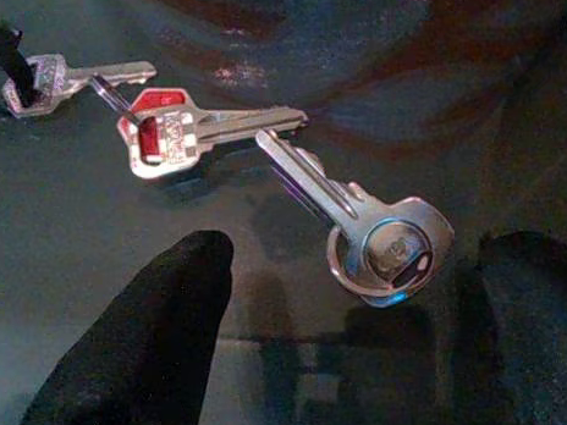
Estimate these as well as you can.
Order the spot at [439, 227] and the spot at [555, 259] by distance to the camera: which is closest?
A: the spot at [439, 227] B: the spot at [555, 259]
B: the spot at [555, 259]
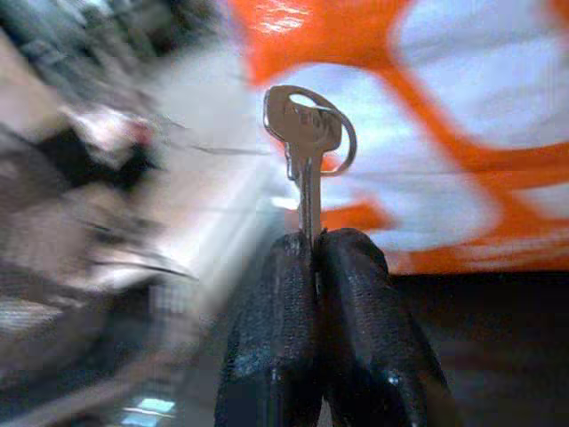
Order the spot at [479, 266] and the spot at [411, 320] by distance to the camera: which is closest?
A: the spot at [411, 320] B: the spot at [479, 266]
A: the spot at [411, 320]
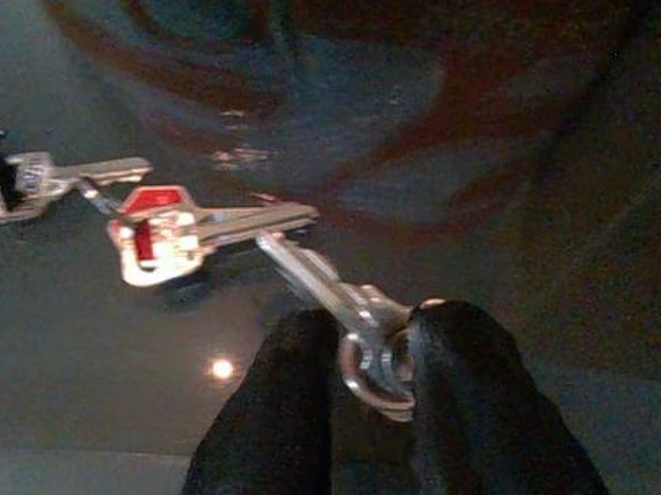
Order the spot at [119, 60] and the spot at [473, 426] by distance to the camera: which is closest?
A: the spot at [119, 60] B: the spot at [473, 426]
B: the spot at [473, 426]
